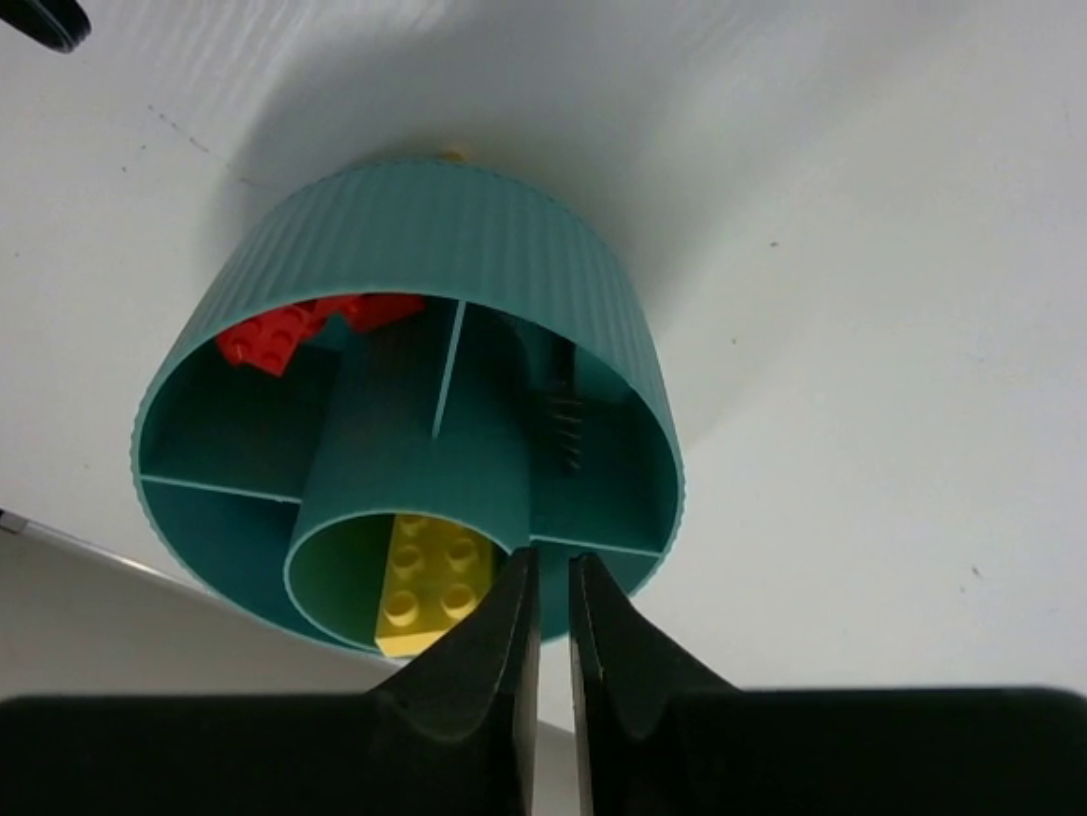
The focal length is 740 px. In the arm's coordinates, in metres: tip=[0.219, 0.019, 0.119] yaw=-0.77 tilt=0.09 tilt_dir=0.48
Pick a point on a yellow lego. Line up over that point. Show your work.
Yellow lego: pixel (434, 579)
Where the gripper would land: (541, 236)
Error right in the picture ≈ -0.033 m
Error up in the picture ≈ -0.047 m
Picture right, in the arm's axes = (cos(yaw), sin(yaw)) = (cos(-0.77), sin(-0.77)) = (0.718, -0.696)
Picture up, in the arm's axes = (-sin(yaw), cos(yaw)) = (0.696, 0.718)
Move = error right × picture right + error up × picture up = -0.033 × (0.718, -0.696) + (-0.047) × (0.696, 0.718) = (-0.056, -0.011) m
New position = tip + move = (0.219, 0.019) + (-0.056, -0.011) = (0.163, 0.008) m
Distance to move = √((-0.056)² + (-0.011)²) = 0.057 m
Lined up already (within 0.02 m)? 0.057 ≥ 0.02, so no
